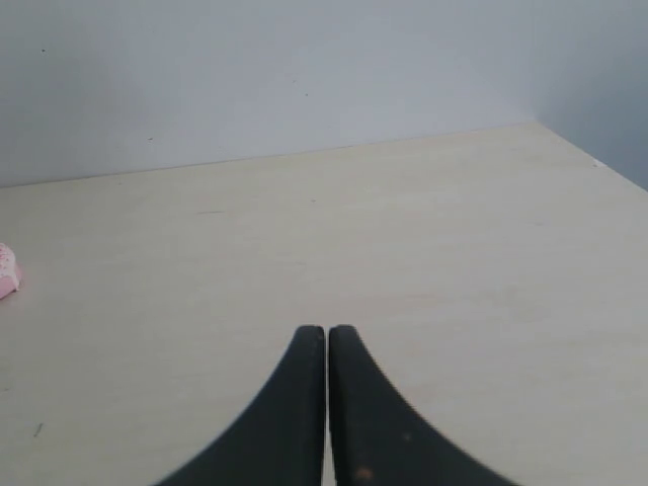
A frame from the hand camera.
Query: What is the direct line distance between the spot at pixel (492, 88) and the spot at pixel (37, 403)? (in meters)
Result: 0.604 m
Query: The spot at pixel (37, 403) — depth? (in meters)
Result: 0.325 m
Query: how far away is the spot at pixel (46, 162) from the camera in this shot
(in meters)
Result: 0.639 m
Query: I'm wondering how far the spot at pixel (108, 451) is from the spot at pixel (126, 295). (in meters)
Result: 0.158 m
Query: Could you estimate how far the spot at pixel (126, 295) is from the camera? (in meters)
Result: 0.424 m
